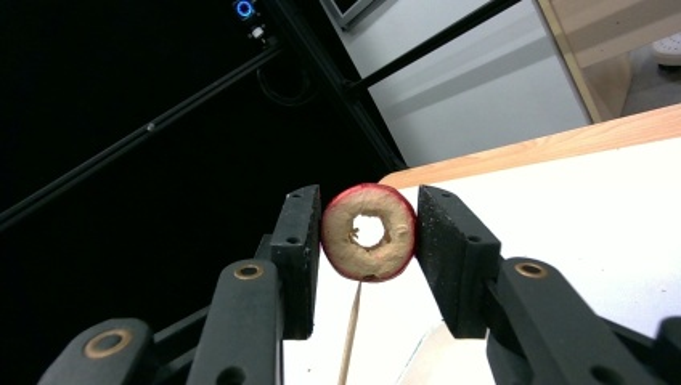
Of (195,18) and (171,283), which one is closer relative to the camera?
(171,283)

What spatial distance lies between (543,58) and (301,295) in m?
1.515

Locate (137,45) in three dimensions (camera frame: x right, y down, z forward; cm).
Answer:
(-65.9, -47.7, 112.7)

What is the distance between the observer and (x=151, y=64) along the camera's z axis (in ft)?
3.774

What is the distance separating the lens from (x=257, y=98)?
1.376m

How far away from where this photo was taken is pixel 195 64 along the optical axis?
1238mm

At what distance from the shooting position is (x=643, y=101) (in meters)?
1.491

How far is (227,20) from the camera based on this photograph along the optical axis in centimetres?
132.6

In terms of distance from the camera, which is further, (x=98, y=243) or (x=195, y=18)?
(x=195, y=18)

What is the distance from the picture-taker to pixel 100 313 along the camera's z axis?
40.08 inches

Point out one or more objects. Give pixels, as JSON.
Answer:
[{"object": "red-skinned fruit ring", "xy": [370, 251]}, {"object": "skewer", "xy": [350, 329]}]

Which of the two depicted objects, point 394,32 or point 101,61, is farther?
point 394,32

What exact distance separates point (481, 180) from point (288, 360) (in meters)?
0.295

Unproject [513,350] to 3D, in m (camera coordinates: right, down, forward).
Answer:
(0.031, 0.029, 0.063)

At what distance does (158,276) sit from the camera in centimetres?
111.3

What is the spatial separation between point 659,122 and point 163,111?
1.234 meters

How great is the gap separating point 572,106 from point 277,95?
114.3 cm

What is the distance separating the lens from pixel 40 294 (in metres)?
0.944
